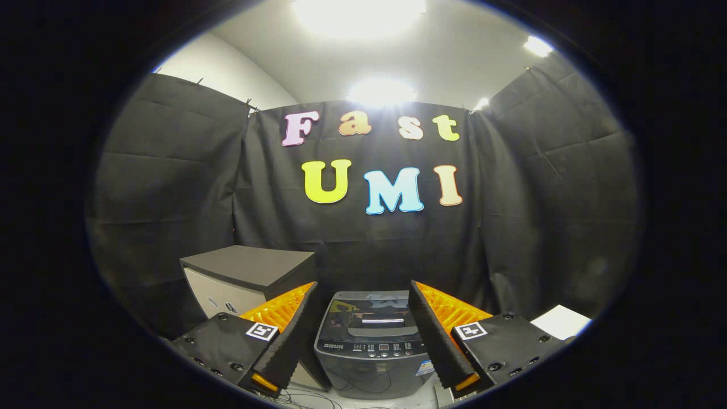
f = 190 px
**Question:** Tell me which of the boxy cabinet seen at [245, 278] and the washing machine seen at [372, 341] is more distant from the lens. Format: JSON
**Answer:** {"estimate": "washing machine"}

**Question:** Tell me how far it is between the boxy cabinet seen at [245, 278] and the point at [250, 259]. Report lengths in centimeters. A rough figure will do. Format: JSON
**Answer:** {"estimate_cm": 16}

**Question:** camera to the point at [470, 96] distance pls
Report lengths in centimeters. A rough figure will do. Format: JSON
**Answer:** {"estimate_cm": 192}

**Question:** What is the distance between the camera and the point at [326, 132] in centimeters? A rough figure will do. Format: JSON
**Answer:** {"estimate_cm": 117}

